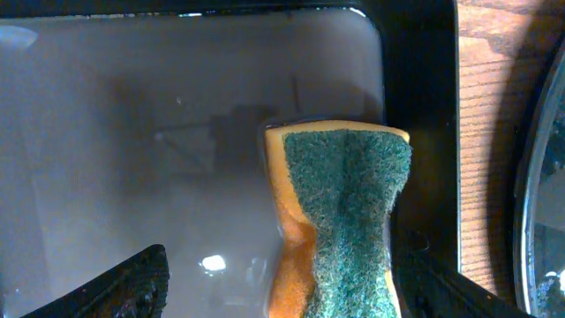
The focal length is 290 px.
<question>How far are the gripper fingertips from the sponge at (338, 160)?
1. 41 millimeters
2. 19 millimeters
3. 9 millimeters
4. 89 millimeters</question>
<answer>1.</answer>
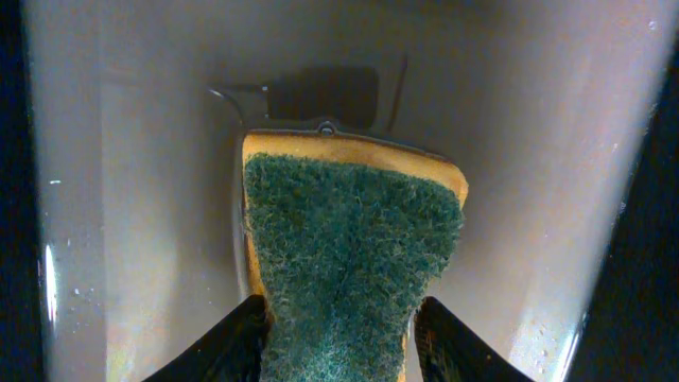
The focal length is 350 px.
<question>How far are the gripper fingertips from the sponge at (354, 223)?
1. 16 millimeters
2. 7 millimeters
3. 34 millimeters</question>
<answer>3.</answer>
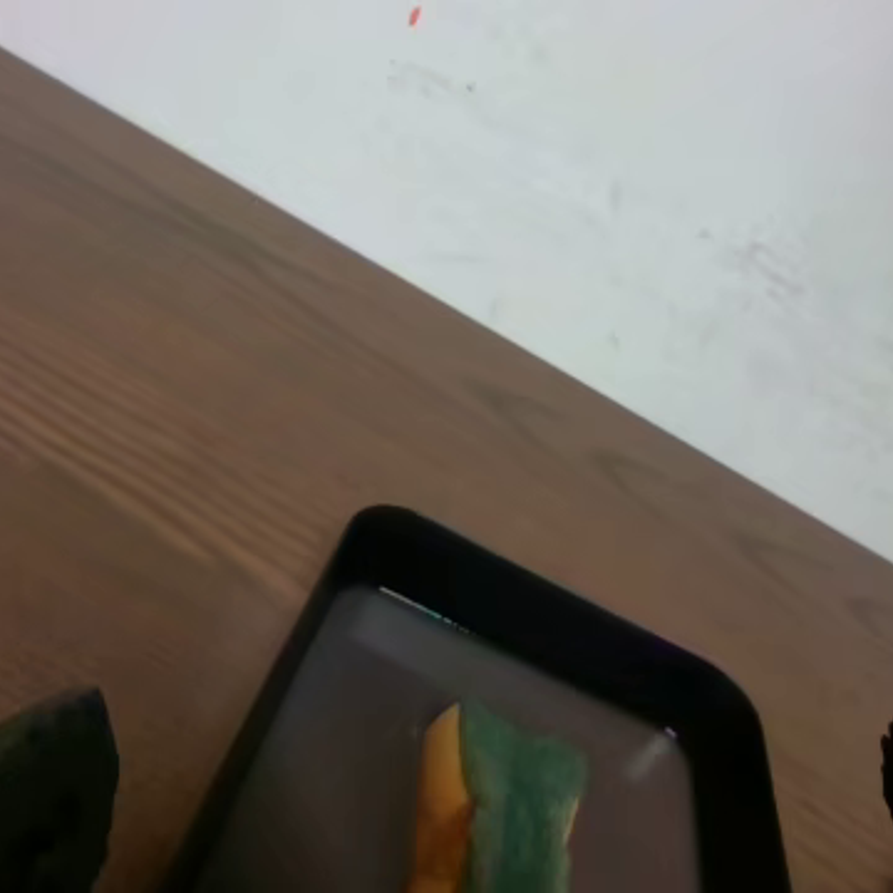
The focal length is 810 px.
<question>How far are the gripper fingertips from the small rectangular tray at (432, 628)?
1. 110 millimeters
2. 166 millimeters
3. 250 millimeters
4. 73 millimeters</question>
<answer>3.</answer>
